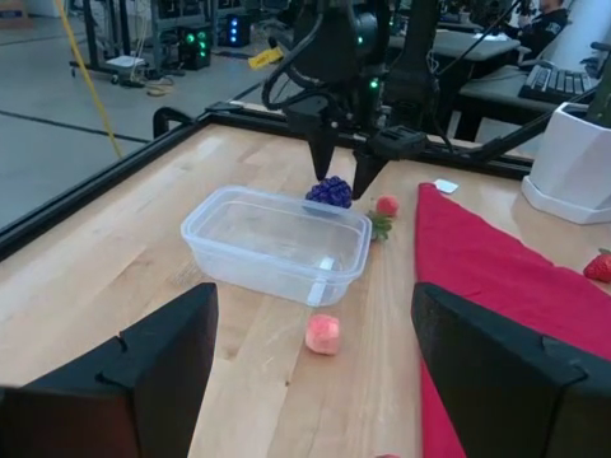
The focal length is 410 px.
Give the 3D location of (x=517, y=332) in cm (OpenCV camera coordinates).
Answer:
(3.9, 1.9, 7.7)

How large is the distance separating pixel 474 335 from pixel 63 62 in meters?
5.401

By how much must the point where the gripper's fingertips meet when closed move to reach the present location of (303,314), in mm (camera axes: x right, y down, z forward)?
(-6, 57, 259)

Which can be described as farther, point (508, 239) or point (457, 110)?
point (457, 110)

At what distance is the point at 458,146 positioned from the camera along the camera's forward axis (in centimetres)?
76.3

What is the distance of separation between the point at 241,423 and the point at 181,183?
372 millimetres

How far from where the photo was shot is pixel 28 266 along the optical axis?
375 millimetres

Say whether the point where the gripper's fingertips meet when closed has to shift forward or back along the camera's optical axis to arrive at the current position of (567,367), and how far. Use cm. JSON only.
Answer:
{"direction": "back", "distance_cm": 4.6}

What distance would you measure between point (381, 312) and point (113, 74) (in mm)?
4384

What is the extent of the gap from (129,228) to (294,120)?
220 millimetres

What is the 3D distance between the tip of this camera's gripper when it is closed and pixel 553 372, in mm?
58

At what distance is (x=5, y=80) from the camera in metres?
3.735

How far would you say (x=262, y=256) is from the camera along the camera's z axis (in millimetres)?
358

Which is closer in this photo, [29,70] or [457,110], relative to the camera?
[457,110]

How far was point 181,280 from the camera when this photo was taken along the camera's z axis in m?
0.390

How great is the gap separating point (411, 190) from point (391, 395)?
1.271 ft

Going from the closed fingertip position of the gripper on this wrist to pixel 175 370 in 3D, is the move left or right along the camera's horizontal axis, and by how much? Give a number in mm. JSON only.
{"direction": "left", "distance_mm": 27}

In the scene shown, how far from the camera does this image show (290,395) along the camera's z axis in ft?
0.973

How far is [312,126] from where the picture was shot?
405 mm

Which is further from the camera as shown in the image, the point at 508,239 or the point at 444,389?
the point at 508,239

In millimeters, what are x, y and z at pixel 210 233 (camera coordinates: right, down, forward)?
(-100, 5, 428)

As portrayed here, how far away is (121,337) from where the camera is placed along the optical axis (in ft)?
0.236

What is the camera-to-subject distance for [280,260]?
35.6 cm

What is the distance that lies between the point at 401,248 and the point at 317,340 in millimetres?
204

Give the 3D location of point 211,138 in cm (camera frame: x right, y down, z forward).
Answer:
(-16.8, -16.3, 73.1)

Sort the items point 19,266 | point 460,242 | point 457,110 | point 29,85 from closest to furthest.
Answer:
point 19,266 → point 460,242 → point 457,110 → point 29,85

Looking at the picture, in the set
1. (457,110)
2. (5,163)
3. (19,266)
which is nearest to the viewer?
(19,266)
